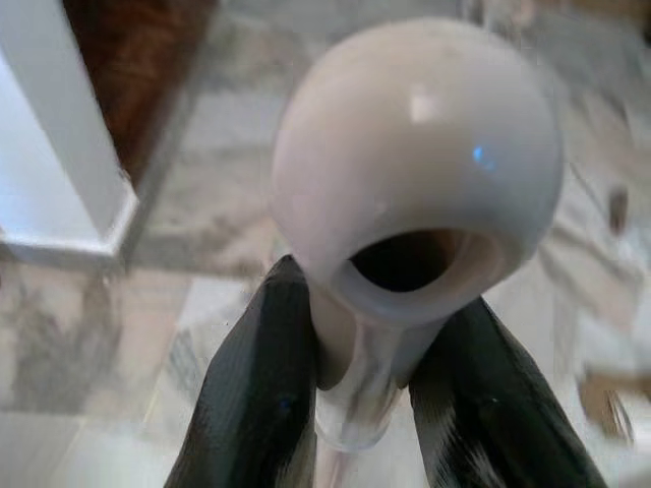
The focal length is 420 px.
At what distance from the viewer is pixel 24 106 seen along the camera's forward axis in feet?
1.811

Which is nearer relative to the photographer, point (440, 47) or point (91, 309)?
point (440, 47)

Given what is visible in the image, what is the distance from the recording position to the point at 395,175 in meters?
0.061

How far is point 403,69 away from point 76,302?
963 millimetres

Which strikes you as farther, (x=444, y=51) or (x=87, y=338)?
(x=87, y=338)

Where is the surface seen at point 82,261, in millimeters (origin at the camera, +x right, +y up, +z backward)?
(-510, -37, -856)

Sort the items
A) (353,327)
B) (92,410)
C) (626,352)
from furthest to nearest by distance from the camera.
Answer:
1. (626,352)
2. (92,410)
3. (353,327)

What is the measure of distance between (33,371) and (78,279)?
7.71 inches

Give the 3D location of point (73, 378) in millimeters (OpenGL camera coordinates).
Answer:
(-481, -254, -778)

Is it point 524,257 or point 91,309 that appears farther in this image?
point 91,309

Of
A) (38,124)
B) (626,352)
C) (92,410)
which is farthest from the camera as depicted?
(626,352)

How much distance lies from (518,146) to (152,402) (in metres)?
0.858

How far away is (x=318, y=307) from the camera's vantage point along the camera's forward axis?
2.54 inches

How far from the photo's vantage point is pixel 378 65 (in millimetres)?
62

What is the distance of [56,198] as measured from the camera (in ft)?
2.331

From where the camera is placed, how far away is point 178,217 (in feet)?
3.268

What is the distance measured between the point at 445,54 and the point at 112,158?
2.783ft

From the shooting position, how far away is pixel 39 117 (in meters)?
0.570

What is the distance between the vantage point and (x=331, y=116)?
0.205 feet

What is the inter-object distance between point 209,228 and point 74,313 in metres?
0.329

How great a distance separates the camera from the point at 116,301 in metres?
0.863

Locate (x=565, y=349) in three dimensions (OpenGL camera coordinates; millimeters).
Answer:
(549, -244, -955)

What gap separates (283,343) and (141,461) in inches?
32.33
